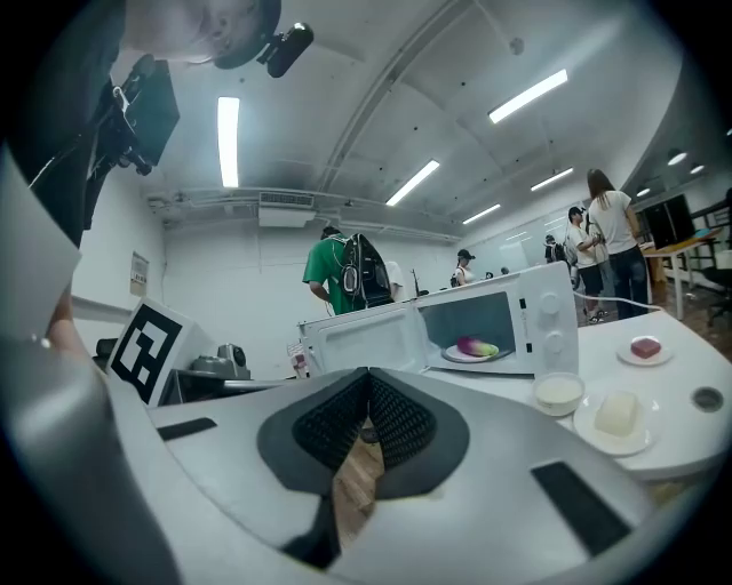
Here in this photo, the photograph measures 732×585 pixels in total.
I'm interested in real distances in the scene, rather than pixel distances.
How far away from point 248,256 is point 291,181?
5.208 feet

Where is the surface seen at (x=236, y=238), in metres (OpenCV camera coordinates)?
(-2.510, -0.925, 2.729)

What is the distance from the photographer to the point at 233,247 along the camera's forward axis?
2687 millimetres

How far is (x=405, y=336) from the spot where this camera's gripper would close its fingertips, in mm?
445

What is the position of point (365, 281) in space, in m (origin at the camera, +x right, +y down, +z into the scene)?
(-0.022, -0.033, 1.017)

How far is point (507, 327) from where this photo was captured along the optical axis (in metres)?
0.51

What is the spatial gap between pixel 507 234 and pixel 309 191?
5.37 meters

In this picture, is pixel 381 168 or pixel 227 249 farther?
pixel 381 168

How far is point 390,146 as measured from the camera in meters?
2.58

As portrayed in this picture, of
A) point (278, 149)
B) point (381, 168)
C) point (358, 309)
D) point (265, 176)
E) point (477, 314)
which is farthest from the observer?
point (381, 168)

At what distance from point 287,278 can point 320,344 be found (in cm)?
305.0

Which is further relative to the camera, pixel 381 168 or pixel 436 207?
pixel 436 207

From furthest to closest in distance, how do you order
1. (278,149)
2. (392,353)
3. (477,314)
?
(278,149), (477,314), (392,353)

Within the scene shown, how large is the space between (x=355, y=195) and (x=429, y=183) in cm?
186.6

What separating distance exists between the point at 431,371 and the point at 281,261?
3270 mm

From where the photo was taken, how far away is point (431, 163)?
7.266ft

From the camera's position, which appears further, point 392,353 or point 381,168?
point 381,168

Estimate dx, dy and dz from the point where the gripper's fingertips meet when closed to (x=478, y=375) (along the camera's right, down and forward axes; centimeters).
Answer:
(30.9, 19.2, 29.5)

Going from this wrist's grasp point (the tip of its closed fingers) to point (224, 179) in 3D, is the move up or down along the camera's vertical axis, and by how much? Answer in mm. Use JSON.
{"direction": "up", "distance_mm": 1405}

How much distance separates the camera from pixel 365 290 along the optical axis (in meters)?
0.99

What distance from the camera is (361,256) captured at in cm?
106.7

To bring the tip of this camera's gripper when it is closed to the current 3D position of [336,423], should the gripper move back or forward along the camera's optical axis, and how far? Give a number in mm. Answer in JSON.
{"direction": "back", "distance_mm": 34}

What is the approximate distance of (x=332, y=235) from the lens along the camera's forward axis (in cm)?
124.0

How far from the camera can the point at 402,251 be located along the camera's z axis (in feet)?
15.13

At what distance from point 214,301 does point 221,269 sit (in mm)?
581

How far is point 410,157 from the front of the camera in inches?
113.17

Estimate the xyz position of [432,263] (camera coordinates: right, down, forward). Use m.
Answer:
(1.959, -0.734, 5.113)
